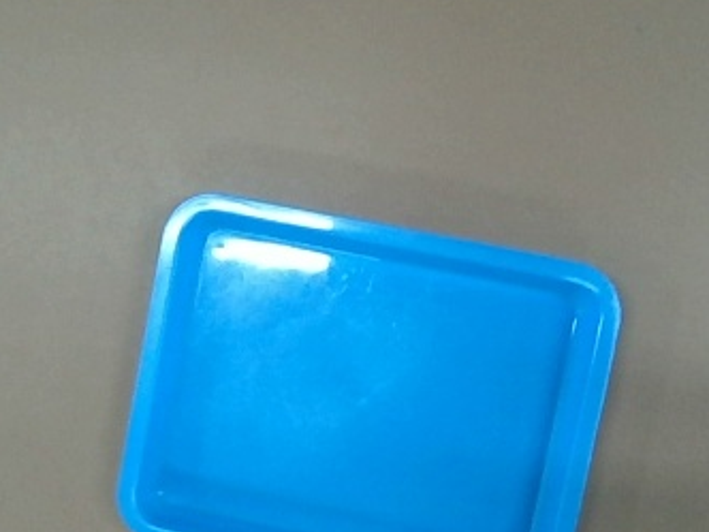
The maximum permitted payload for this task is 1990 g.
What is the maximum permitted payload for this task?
1990 g

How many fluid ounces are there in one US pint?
16 US fluid ounces

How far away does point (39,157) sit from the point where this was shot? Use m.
0.643 m

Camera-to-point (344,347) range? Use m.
0.625 m

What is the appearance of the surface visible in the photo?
The surface is plain, smooth and greyish-brown.

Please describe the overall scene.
A shallow, rectangular blue tray with rounded corners rests on a plain greyish-brown surface. The tray appears empty, and bright light reflects off its glossy finish. Its lower edge is partly cut off by the bottom of the image.

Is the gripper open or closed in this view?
The gripper is not visible in the photo, so its state cannot be determined.

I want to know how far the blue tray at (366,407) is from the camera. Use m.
0.623 m

